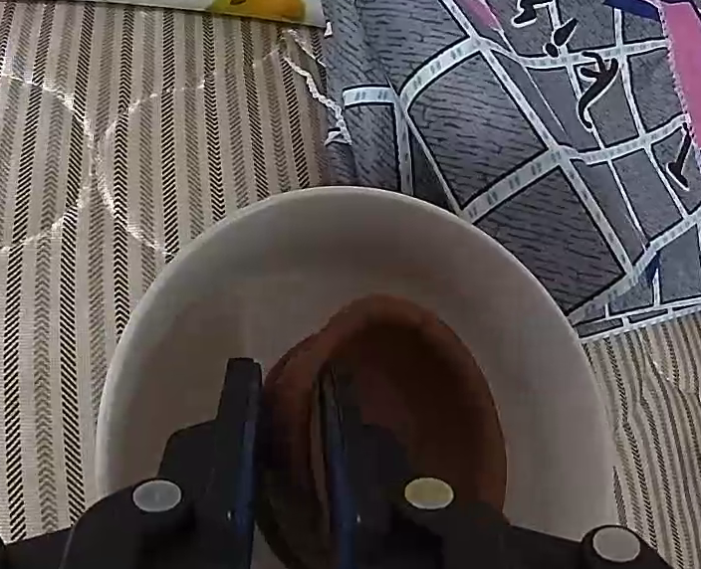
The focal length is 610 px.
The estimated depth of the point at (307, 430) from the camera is 112 millimetres.
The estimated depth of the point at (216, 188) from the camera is 192 millimetres.
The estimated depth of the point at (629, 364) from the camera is 243 millimetres.
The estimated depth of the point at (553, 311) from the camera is 151 millimetres.
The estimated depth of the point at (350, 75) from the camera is 198 millimetres.
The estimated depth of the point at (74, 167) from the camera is 174 millimetres.
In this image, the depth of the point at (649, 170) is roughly 246 millimetres.
